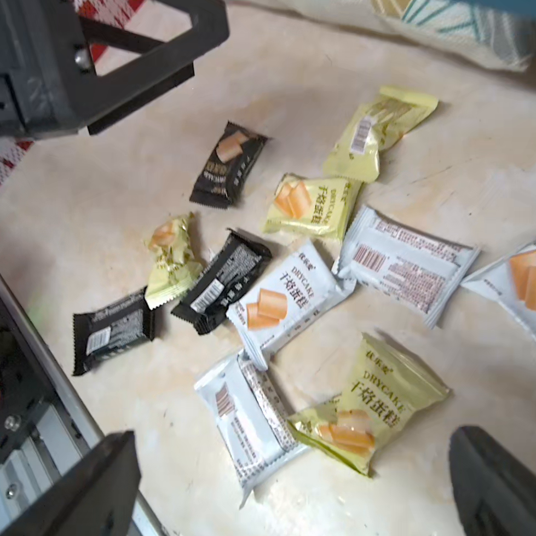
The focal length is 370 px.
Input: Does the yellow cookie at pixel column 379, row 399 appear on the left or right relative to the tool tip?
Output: Pretty sure it's right.
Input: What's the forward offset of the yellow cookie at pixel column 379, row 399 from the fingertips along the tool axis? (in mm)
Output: It's 81mm.
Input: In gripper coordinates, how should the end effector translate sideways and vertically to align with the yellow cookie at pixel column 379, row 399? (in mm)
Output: Move 48mm right and 67mm down.
